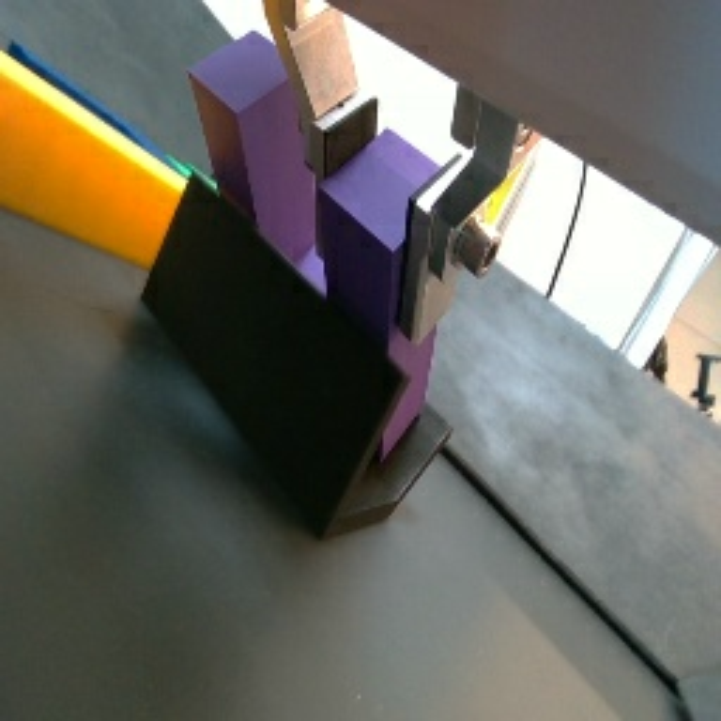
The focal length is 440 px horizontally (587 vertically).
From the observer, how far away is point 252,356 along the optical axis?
162mm

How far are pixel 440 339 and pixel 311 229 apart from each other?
0.812 feet

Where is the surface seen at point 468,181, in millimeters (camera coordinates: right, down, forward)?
(29, -33, 107)

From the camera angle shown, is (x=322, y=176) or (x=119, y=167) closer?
(x=322, y=176)

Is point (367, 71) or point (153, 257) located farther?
point (367, 71)

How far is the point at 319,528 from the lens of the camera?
142 millimetres

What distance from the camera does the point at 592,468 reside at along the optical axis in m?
0.35

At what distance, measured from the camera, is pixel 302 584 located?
11.9 cm

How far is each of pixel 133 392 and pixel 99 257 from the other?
91mm

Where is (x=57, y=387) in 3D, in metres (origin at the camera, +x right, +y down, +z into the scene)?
(-0.077, 0.005, 0.114)

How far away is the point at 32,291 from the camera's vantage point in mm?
141

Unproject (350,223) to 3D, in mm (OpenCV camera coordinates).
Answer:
(0, -29, 121)

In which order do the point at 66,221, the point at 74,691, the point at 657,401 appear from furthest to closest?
the point at 657,401 > the point at 66,221 > the point at 74,691

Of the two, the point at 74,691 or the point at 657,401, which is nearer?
the point at 74,691

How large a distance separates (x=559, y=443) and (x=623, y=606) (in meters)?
0.10

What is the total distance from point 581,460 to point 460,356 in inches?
4.74

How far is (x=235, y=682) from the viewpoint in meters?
0.08

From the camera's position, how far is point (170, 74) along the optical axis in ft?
1.61

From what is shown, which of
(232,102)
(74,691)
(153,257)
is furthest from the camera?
(153,257)

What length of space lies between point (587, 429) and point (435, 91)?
0.39 m

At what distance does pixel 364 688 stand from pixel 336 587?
2.7 cm

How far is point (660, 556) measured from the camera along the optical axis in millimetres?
318

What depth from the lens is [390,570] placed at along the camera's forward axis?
0.514ft
